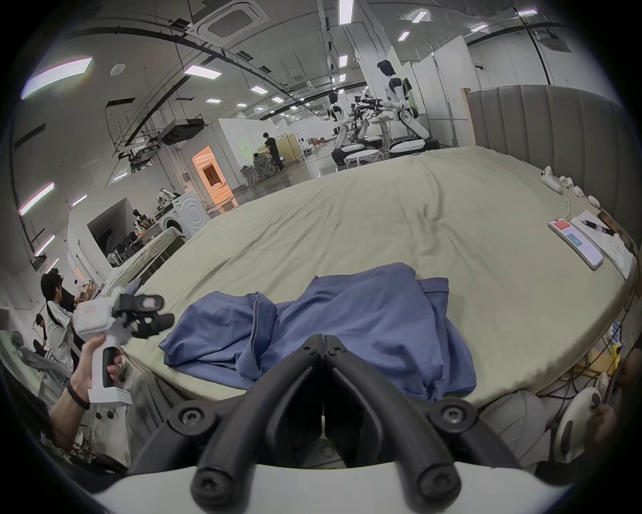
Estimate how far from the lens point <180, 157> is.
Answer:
approx. 5768 millimetres
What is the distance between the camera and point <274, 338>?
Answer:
approx. 231 millimetres
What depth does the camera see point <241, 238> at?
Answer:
approx. 632 millimetres
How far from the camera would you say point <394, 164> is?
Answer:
approx. 812 millimetres
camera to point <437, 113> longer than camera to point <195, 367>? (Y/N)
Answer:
Y
